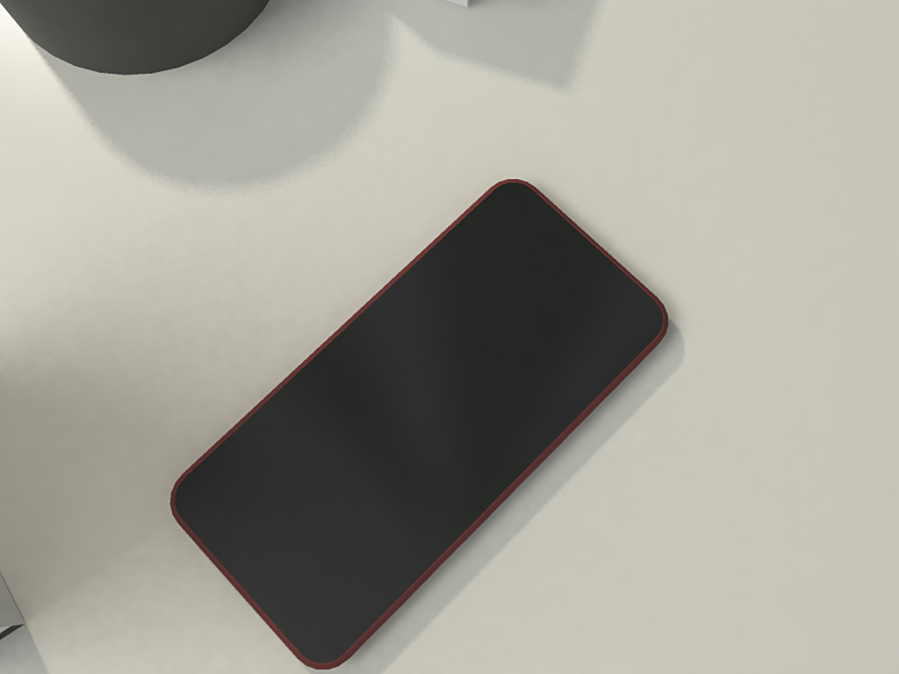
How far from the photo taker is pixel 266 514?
0.263m

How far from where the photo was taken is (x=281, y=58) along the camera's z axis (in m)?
0.312

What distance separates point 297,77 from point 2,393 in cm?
14.5

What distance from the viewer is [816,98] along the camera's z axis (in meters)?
0.304

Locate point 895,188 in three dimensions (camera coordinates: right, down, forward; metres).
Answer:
(0.150, -0.050, 0.295)

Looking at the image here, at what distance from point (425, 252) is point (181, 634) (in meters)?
0.139

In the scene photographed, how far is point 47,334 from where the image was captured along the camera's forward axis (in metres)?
0.288

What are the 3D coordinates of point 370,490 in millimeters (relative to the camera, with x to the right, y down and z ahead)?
(-24, 46, 265)

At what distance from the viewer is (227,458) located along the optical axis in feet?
0.879

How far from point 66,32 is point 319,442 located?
16.0 cm

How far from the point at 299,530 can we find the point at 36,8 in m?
0.184

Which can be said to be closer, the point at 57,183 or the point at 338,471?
the point at 338,471

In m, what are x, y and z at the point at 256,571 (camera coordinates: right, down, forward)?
(-0.057, 0.069, 0.259)

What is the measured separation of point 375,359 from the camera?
27.5cm

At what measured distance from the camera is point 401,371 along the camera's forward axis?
274mm

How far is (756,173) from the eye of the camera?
0.297 metres

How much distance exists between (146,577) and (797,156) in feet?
0.825

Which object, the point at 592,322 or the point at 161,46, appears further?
the point at 161,46

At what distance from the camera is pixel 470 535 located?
26.4cm

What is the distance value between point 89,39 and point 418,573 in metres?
0.204
